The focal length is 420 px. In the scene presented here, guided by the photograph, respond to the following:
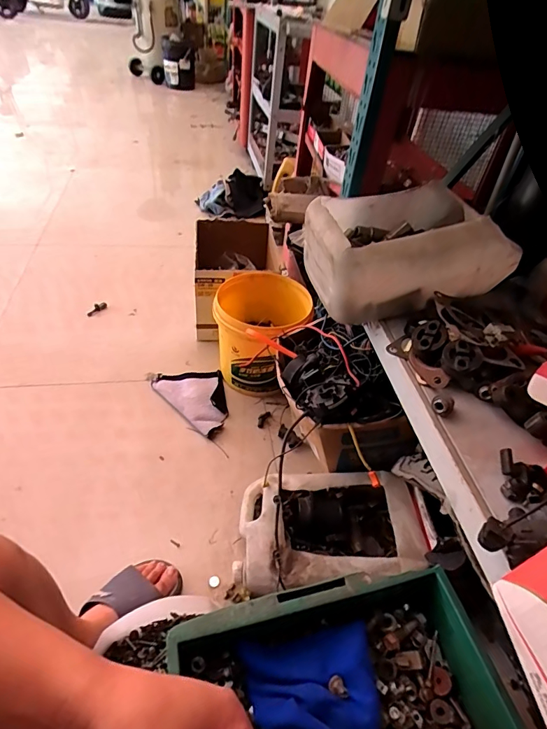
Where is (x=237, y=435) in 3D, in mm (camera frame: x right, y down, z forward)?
(-92, 181, 1066)

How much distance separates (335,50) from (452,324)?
735mm

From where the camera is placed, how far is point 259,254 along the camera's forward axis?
146.7cm

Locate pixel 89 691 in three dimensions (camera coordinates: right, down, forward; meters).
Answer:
(-0.114, 0.203, 0.261)

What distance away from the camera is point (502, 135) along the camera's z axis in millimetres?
853

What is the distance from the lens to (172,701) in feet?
0.888

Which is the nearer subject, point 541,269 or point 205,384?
point 541,269

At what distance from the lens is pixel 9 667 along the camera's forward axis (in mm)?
268

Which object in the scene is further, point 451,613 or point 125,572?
point 125,572

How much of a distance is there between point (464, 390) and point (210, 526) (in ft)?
1.926

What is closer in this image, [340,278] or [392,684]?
[392,684]

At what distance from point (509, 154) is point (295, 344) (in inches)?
23.67

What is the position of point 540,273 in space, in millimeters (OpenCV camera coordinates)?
(484, -164, 761)

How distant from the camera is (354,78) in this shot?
91.7cm

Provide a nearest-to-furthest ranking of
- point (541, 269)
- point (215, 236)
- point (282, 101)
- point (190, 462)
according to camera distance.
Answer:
1. point (541, 269)
2. point (190, 462)
3. point (215, 236)
4. point (282, 101)

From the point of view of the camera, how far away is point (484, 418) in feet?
1.899

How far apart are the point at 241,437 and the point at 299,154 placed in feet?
2.920

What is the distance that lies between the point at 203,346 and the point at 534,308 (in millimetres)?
855

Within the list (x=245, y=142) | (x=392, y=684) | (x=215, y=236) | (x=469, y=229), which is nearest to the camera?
(x=392, y=684)

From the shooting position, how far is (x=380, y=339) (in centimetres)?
69.8

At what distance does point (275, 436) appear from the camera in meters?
1.075

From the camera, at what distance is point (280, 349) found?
955 mm

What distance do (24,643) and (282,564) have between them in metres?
0.546
